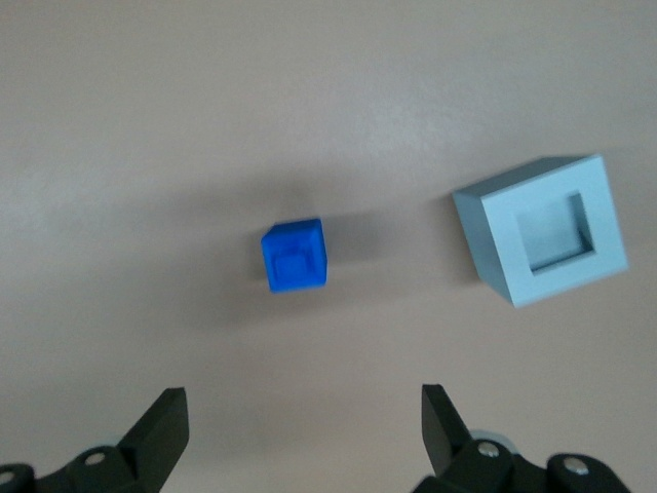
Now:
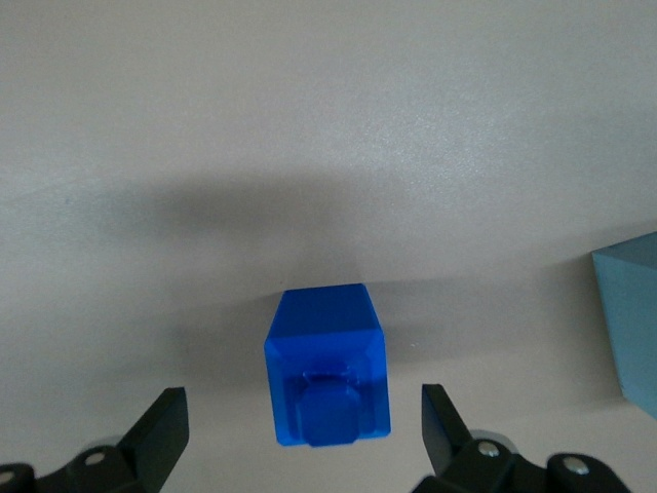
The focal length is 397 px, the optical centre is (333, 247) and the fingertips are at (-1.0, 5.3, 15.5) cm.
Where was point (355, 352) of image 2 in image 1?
[304, 239]
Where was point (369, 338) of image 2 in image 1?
[311, 231]
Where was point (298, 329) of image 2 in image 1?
[276, 232]
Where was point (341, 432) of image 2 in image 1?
[298, 276]
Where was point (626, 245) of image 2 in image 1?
[470, 186]
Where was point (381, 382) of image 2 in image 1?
[318, 254]
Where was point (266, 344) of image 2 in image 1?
[262, 242]
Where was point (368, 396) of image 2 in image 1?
[308, 258]
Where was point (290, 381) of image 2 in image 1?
[273, 256]
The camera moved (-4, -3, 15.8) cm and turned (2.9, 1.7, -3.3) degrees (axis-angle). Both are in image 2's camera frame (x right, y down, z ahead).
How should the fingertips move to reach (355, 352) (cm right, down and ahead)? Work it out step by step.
In image 1: (304, 239)
Lens distortion: small
Corrected for the turn = (304, 239) rotated by (-2.9, -1.7, 3.3) degrees = (292, 257)
Parallax in y = 257 − 352 = -95 px
Pixels from centre = 257 − 247 = 10 px
Depth = (focal length × move down − pixels from centre × move ahead) ÷ parallax = (397 × (-3) − 10 × 15.8) ÷ (-95) = (-1191 − 158) ÷ (-95) = -1349 ÷ (-95) = 14.2 cm
Right of the camera = (x − centre x) × depth ÷ focal length = (355 − 333) × 14.2 ÷ 397 = 0.8 cm
Down from the camera = (y − centre y) × depth ÷ focal length = (352 − 247) × 14.2 ÷ 397 = 3.8 cm
From the fingertips = (right, down, depth) − fingertips = (0.8, 3.8, 14.2) − (-1.0, 5.3, 15.5) = (1.8, -1.5, -1.3) cm
If I closed now, would that point be between the fingertips? maybe
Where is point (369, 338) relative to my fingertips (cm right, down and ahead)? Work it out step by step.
In image 1: (311, 231)
Lens distortion: small
Corrected for the turn = (311, 231) rotated by (-2.9, -1.7, 3.3) degrees = (300, 250)
Parallax in y = 250 − 338 = -88 px
Pixels from centre = 250 − 247 = 3 px
Depth = (focal length × move down − pixels from centre × move ahead) ÷ parallax = (397 × (-3) − 3 × 15.8) ÷ (-88) = (-1191 − 47.4) ÷ (-88) = -1238.4 ÷ (-88) = 14.1 cm
Right of the camera = (x − centre x) × depth ÷ focal length = (369 − 333) × 14.1 ÷ 397 = 1.3 cm
Down from the camera = (y − centre y) × depth ÷ focal length = (338 − 247) × 14.1 ÷ 397 = 3.2 cm
From the fingertips = (right, down, depth) − fingertips = (1.3, 3.2, 14.1) − (-1.0, 5.3, 15.5) = (2.3, -2.1, -1.4) cm
If I closed now, would that point be between the fingertips? no
